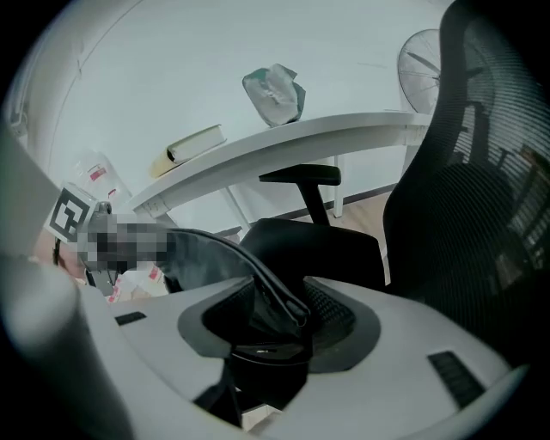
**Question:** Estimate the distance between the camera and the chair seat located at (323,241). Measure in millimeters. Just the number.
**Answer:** 389

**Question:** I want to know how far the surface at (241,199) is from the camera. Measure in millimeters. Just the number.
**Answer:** 1028

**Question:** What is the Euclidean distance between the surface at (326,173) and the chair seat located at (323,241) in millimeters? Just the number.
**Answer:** 205

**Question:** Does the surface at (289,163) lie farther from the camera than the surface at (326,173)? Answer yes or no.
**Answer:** No.

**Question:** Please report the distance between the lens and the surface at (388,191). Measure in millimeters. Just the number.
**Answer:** 1047

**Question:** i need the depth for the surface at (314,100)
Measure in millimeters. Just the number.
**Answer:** 618

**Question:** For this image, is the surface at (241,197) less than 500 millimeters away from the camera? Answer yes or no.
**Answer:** No.

